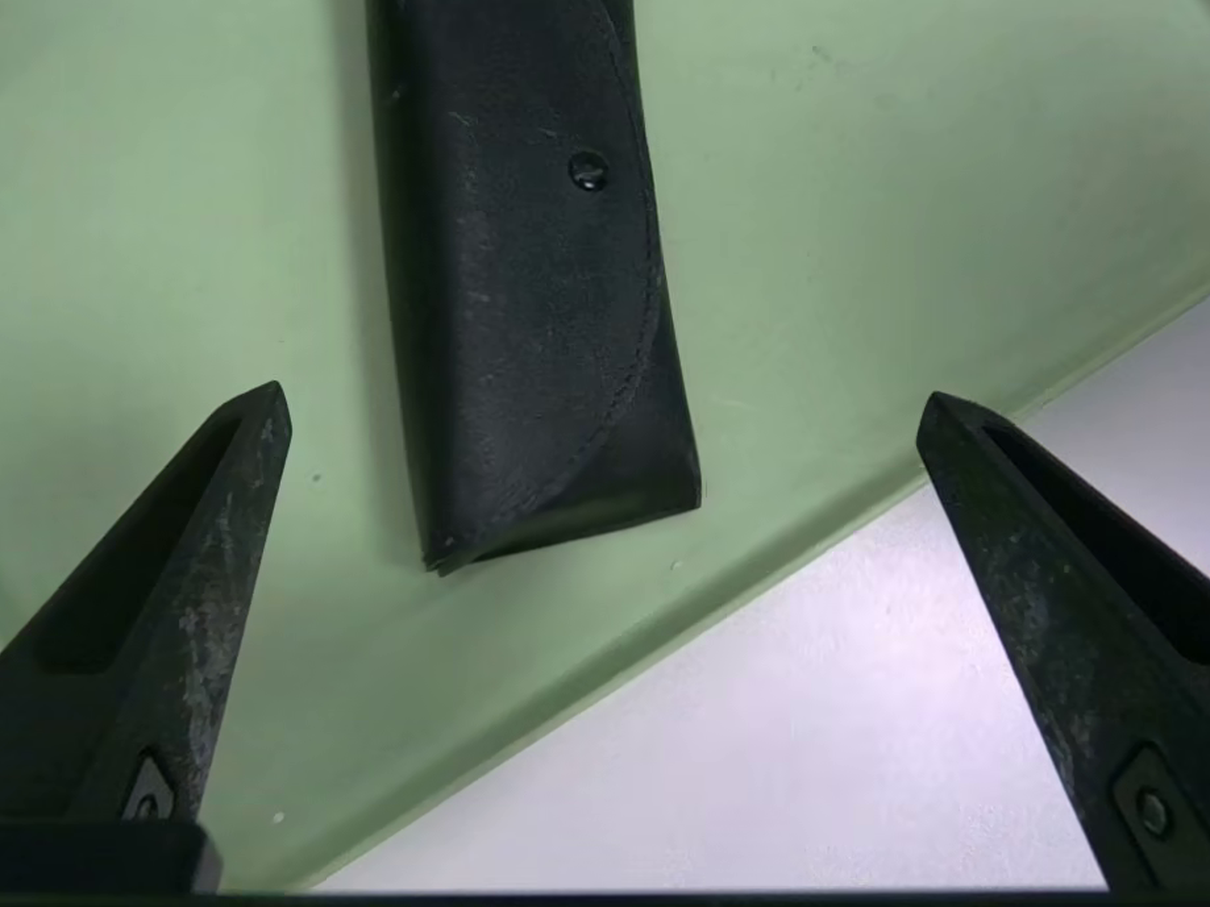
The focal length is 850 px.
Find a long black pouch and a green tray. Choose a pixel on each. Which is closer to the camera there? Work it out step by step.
Long black pouch: pixel (523, 253), depth ≈ 19.2 cm
Green tray: pixel (24, 291), depth ≈ 22.9 cm
Compare the depths: 19.2 < 22.9
Closer to the camera: long black pouch
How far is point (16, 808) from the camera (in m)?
0.062
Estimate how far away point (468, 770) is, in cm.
21.6
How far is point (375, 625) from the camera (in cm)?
22.1
